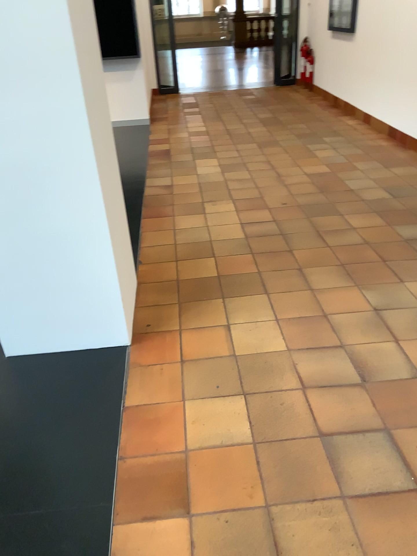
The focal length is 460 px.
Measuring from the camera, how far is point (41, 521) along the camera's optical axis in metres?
1.49

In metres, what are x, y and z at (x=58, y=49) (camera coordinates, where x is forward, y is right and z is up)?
(1.59, -0.51, 0.76)

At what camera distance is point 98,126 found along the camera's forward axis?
2.25m

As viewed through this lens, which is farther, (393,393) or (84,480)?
(393,393)

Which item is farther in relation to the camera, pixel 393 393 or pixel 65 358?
pixel 65 358

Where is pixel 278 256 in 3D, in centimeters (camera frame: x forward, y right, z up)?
(298, 45, 10)

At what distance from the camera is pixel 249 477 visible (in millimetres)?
1582

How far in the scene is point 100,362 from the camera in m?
2.17

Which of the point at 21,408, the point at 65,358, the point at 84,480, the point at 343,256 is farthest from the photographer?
the point at 343,256

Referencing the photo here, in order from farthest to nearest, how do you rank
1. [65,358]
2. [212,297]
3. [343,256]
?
[343,256], [212,297], [65,358]

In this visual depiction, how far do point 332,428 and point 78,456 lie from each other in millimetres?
957

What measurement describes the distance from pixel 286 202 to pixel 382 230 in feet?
2.79

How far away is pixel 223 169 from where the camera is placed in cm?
460

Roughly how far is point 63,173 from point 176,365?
3.18 ft

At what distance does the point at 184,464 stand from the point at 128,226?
85.1 inches

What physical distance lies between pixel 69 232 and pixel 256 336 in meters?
1.01

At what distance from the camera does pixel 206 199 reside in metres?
3.92

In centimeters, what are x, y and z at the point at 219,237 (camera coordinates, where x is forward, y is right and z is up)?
(329, 8, 25)

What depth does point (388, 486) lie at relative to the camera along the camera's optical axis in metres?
1.52

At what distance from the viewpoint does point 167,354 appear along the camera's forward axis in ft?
7.21

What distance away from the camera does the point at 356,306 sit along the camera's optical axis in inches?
96.0

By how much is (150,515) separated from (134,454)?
253 millimetres

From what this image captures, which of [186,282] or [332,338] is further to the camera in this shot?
[186,282]
